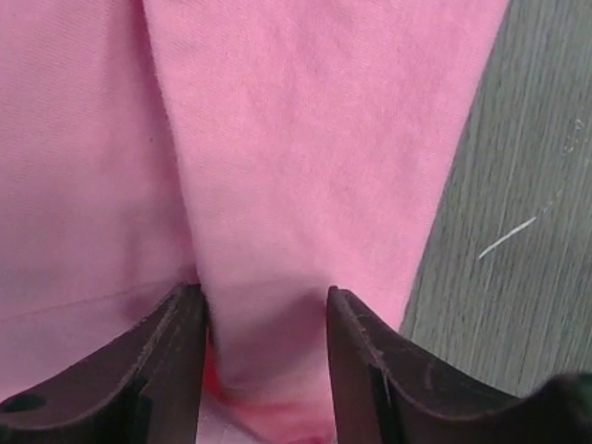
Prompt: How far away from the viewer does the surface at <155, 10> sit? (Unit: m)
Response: About 0.117 meters

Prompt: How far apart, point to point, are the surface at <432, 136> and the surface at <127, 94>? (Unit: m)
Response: About 0.080 meters

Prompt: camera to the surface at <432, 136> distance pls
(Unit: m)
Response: About 0.151 meters

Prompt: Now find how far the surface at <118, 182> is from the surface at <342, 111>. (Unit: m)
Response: About 0.059 meters

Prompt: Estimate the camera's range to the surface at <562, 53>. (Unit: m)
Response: About 0.170 meters

